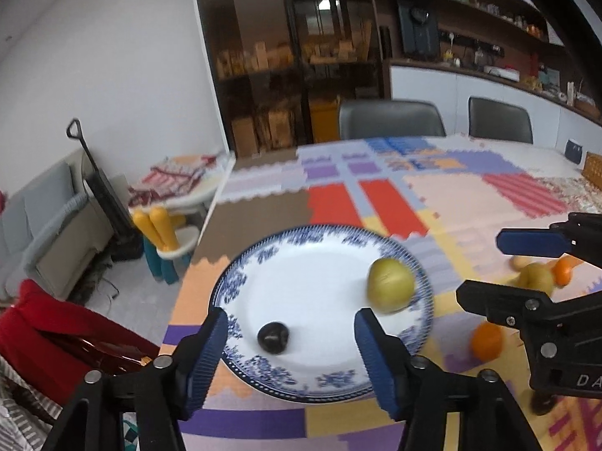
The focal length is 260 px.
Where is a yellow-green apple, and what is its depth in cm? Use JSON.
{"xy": [391, 285], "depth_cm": 19.5}
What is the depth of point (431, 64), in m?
0.867
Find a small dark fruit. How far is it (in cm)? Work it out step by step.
Location: (273, 337)
Opposite edges: (257, 333), (288, 341)
Size in the image = sqrt((288 - 257)^2 + (341 - 333)^2) = 32 px
True size ≈ 2.6 cm
Distance from the camera = focal length * true size / size in the image = 260 * 2.6 / 32 = 21.1 cm
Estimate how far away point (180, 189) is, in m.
1.185
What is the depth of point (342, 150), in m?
0.588
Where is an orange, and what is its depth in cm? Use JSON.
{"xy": [488, 341], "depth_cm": 15.2}
